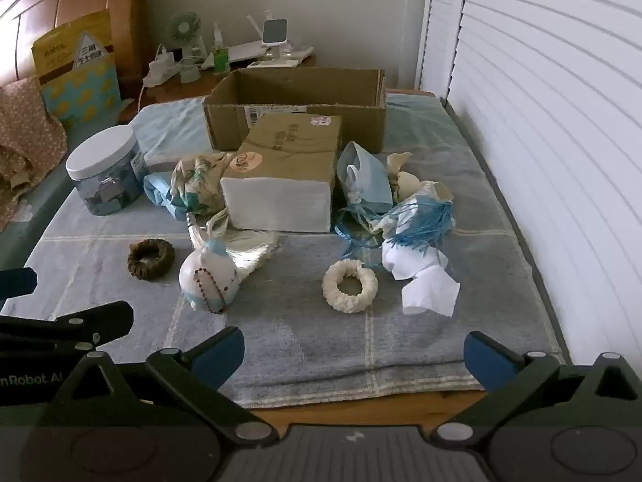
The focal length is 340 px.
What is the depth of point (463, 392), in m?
0.21
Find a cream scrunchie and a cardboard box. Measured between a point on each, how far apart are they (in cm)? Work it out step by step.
Cream scrunchie: pixel (342, 301), depth: about 24.9 cm
Cardboard box: pixel (352, 94), depth: about 47.0 cm
Gap in the image plane: about 27.2 cm
Depth gap = 47.0 - 24.9 = 22.1 cm
Total distance = sqrt(gap in the image plane^2 + depth gap^2) = sqrt(27.2^2 + 22.1^2) = 35.0 cm
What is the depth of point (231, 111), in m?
0.36
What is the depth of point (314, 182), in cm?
27.1
